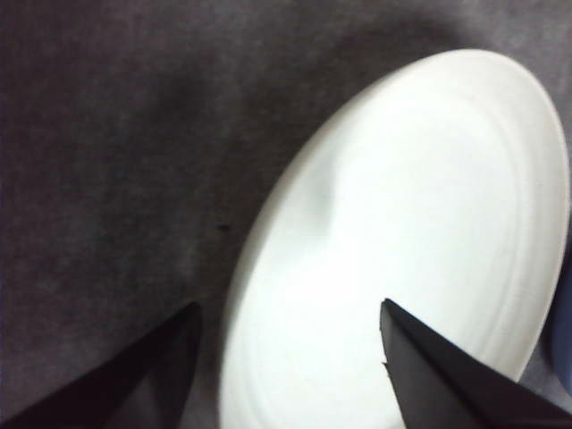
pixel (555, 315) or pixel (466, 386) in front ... pixel (466, 386)
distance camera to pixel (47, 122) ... 0.100 m
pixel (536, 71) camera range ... 0.220 m
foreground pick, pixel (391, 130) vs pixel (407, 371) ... pixel (407, 371)
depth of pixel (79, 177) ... 0.107 m
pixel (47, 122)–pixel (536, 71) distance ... 0.232 m
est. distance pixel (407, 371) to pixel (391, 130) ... 0.094 m
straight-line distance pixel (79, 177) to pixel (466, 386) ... 0.103 m
